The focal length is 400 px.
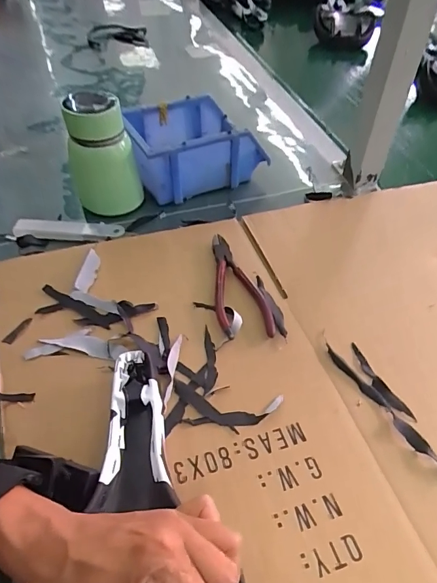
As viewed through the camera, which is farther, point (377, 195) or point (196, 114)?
point (196, 114)

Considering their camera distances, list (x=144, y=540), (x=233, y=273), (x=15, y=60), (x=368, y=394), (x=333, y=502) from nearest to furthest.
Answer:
(x=144, y=540) → (x=333, y=502) → (x=368, y=394) → (x=233, y=273) → (x=15, y=60)

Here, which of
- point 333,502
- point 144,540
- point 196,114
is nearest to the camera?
point 144,540

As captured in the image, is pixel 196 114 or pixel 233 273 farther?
pixel 196 114

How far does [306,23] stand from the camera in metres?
1.342

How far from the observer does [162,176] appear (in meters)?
0.569

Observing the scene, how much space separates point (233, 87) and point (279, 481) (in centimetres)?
91.2

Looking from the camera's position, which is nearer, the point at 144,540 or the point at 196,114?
the point at 144,540

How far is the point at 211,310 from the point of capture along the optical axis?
1.439 ft

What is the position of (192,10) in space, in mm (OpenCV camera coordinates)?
(-54, -691, 1223)

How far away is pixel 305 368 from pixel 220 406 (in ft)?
0.301

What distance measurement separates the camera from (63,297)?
44.7 cm

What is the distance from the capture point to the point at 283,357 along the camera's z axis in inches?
15.43

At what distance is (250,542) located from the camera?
0.272m

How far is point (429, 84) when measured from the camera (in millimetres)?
861

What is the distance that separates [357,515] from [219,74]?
0.956 meters

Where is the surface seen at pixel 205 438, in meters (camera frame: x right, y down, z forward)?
(-0.011, 0.130, 0.333)

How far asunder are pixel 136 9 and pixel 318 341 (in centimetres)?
107.8

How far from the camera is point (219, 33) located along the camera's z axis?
1.046 metres

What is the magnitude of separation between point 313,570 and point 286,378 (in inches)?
6.58

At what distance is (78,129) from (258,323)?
308 mm

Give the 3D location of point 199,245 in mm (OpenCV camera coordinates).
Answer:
(-20, -48, 507)

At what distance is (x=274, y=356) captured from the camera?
1.292 feet
